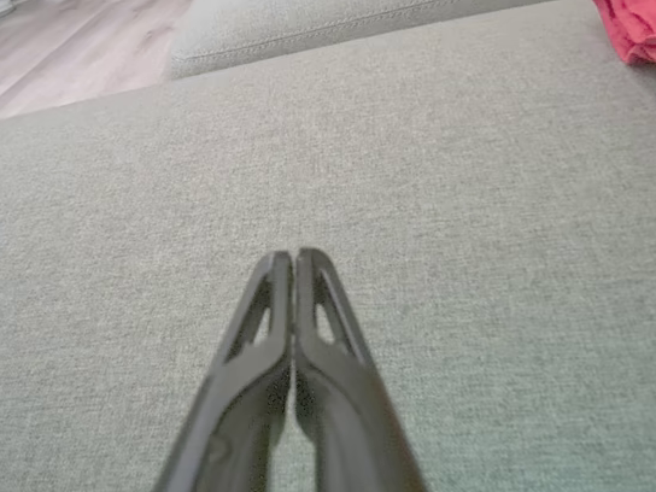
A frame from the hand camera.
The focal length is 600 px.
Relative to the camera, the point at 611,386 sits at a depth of 6.6in.
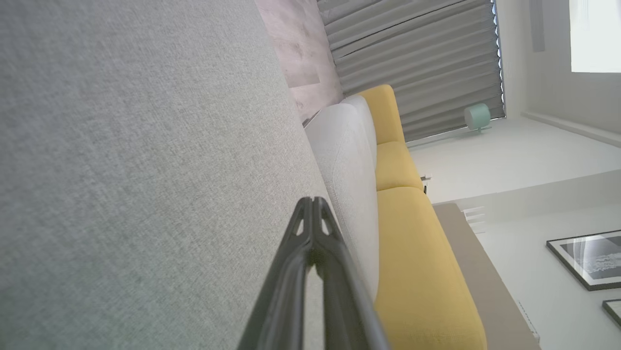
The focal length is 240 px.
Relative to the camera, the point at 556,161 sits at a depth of 72.1in.
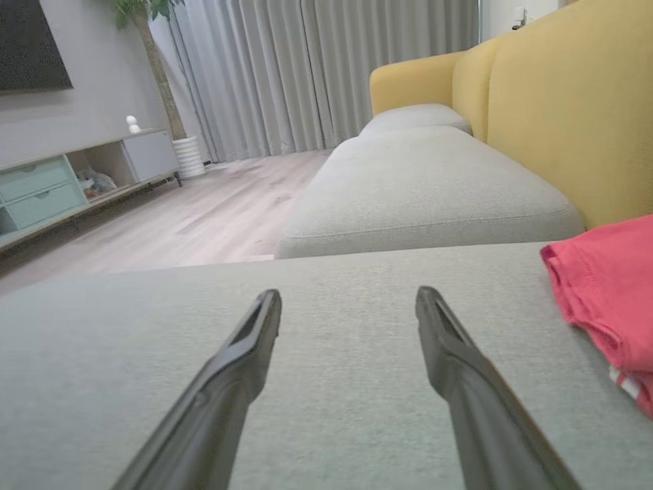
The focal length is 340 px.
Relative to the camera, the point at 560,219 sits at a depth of 21.0in.
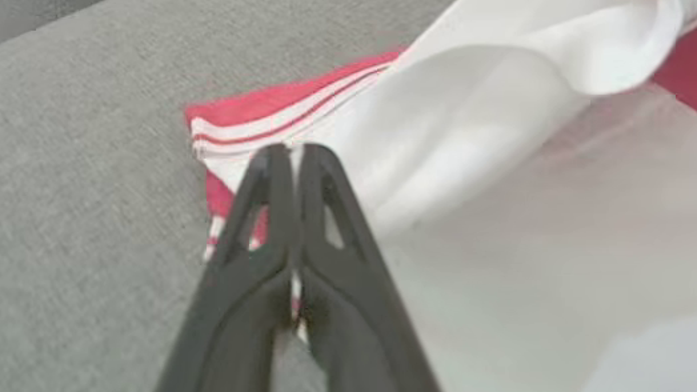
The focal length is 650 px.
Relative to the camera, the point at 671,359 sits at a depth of 7.4in.
